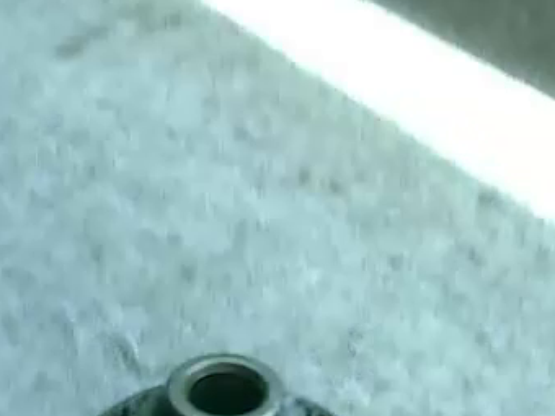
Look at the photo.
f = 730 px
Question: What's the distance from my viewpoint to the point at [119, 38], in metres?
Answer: 0.340 m.

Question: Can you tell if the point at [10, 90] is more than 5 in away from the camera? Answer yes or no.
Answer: yes

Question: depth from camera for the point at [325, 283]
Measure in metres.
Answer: Close to 0.270 m.

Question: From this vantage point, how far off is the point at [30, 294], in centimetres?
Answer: About 25.3 cm from the camera.

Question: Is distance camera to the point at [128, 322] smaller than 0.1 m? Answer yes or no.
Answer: no

